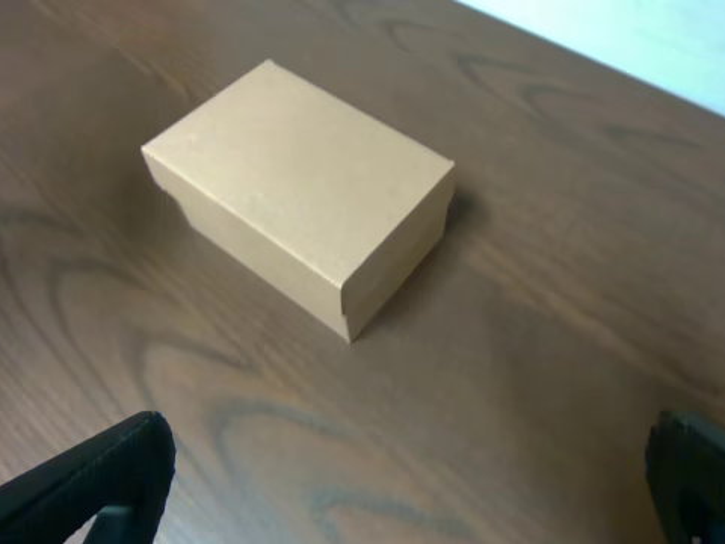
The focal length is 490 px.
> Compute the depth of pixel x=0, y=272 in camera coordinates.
45.1 cm
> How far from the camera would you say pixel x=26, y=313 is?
42.9 cm
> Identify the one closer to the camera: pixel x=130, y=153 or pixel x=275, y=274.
pixel x=275, y=274
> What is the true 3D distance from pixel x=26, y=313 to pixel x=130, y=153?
18.4 cm
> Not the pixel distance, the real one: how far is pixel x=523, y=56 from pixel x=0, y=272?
58.7 cm
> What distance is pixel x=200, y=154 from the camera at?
37.1 cm
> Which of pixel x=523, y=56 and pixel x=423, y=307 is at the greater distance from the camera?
pixel x=523, y=56
